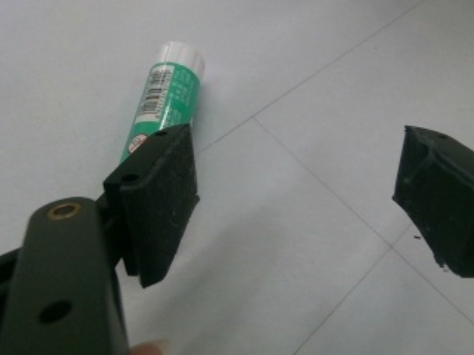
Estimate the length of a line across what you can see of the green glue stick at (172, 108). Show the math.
Actual span: about 2.3 cm
Endpoints: (141, 98), (191, 115)
Apparent span = sqrt((191 - 141)^2 + (115 - 98)^2) = 53 px
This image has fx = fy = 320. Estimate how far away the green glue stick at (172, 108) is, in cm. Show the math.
Depth = focal length * actual span / apparent span = 320 * 2.3 / 53 = 13.9 cm
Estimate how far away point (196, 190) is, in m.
0.119
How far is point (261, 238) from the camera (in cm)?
13.9
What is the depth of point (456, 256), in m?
0.082
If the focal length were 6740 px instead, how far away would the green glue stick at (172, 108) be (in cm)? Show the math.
Depth = focal length * actual span / apparent span = 6740 * 2.3 / 53 = 292.5 cm
